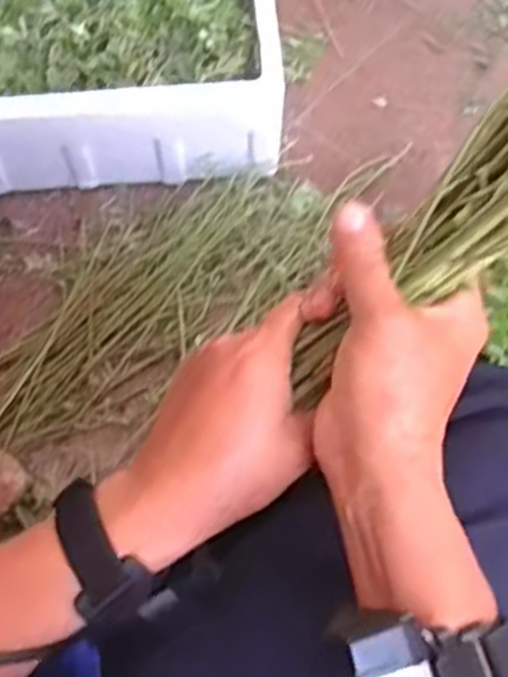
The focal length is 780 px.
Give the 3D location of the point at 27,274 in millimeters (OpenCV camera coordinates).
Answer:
(-285, -80, 968)

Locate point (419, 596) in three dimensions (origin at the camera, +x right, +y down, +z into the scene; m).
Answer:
(0.064, 0.100, 0.338)

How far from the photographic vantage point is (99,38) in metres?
0.919

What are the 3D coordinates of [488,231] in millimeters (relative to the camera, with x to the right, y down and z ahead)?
(99, -46, 339)

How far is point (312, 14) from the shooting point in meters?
1.148

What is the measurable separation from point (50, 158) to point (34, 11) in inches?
7.52

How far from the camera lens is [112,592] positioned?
37.3cm

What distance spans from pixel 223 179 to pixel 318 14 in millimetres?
358

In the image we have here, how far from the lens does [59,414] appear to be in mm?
904

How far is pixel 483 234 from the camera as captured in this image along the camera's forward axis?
339 millimetres

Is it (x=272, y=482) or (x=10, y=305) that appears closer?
(x=272, y=482)

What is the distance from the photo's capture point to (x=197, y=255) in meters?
0.959

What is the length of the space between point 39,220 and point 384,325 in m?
0.758

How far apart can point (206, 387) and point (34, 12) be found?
74.6cm

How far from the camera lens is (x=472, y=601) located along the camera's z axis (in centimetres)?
34.0

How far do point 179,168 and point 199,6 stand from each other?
209 mm

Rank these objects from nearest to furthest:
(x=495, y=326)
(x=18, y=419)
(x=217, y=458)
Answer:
(x=217, y=458) < (x=495, y=326) < (x=18, y=419)

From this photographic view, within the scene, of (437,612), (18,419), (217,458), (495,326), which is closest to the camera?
(437,612)

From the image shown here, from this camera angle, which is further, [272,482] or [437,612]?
[272,482]

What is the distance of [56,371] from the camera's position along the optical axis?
915 mm

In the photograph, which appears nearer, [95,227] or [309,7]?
[95,227]

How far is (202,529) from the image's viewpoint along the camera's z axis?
1.256 ft

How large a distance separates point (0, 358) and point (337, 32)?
68.0 centimetres
